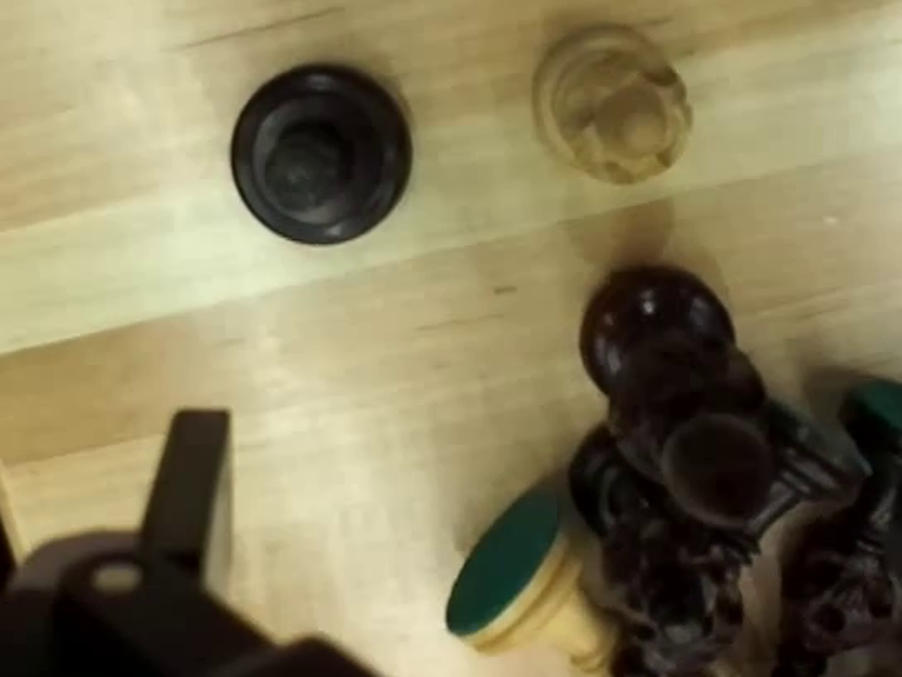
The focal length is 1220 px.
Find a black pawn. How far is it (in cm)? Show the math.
Location: (319, 131)
Opposite edges: (231, 154), (410, 154)
Size in the image = 410 - 231 = 179 px
Actual size ≈ 3.5 cm
Depth = focal length × actual size / size in the image = 1220 × 3.5 / 179 = 23.9 cm
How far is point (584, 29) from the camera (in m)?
0.238
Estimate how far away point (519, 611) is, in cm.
22.9
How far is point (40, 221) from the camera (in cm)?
26.1
